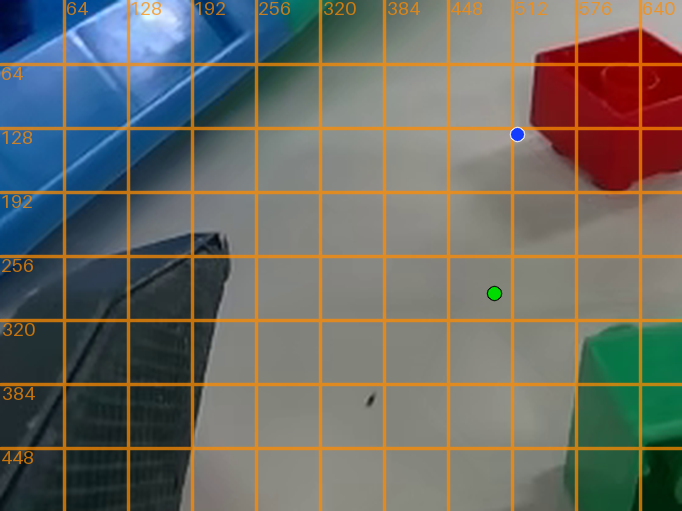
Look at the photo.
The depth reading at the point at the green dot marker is 0.19 m.
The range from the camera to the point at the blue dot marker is 0.23 m.
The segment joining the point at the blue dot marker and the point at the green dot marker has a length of 0.06 m.
